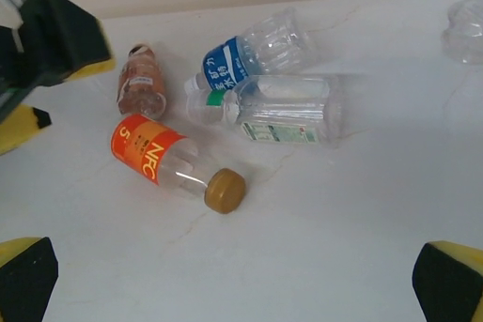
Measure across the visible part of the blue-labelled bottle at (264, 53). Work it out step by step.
Actual span ≈ 15.5 cm
Edges: (187, 92), (306, 33)
Apparent span = √((306 − 187)² + (92 − 33)²) = 133 px
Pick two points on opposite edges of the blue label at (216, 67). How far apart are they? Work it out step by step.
Actual span ≈ 4.4 cm
Edges: (204, 71), (240, 60)
Apparent span = √((240 − 204)² + (71 − 60)²) = 38 px
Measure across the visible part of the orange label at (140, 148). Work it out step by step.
Actual span ≈ 5.3 cm
Edges: (130, 166), (157, 122)
Apparent span = √((157 − 130)² + (166 − 122)²) = 52 px
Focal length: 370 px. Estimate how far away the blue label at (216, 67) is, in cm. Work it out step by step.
Depth = focal length × actual span ÷ apparent span = 370 × 4.4 ÷ 38 = 42.8 cm
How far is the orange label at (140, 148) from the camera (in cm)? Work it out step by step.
Depth = focal length × actual span ÷ apparent span = 370 × 5.3 ÷ 52 = 37.7 cm
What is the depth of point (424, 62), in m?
0.378
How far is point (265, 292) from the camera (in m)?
0.299
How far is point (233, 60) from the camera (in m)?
0.404
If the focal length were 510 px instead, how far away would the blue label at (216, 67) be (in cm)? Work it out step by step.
Depth = focal length × actual span ÷ apparent span = 510 × 4.4 ÷ 38 = 59.1 cm
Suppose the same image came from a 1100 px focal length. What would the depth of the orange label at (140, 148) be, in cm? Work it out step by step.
Depth = focal length × actual span ÷ apparent span = 1100 × 5.3 ÷ 52 = 112.1 cm
